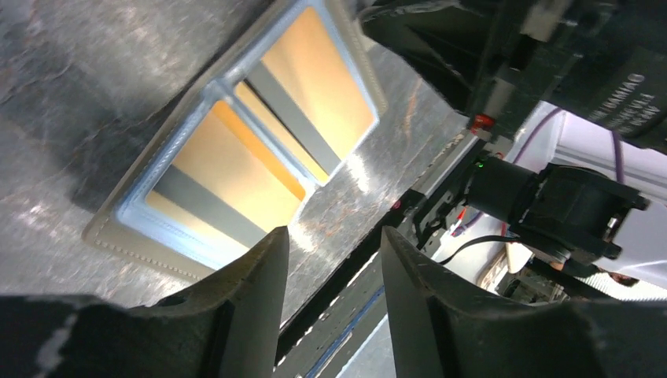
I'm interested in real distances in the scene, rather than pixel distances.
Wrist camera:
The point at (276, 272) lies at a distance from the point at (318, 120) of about 4.4 inches.
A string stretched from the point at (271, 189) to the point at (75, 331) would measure 6.6 inches.
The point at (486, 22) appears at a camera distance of 5.3 inches.
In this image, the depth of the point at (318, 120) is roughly 7.9 inches.
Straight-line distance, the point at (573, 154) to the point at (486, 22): 24.2 inches.
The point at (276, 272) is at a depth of 4.5 inches.
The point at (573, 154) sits 24.5 inches from the camera.
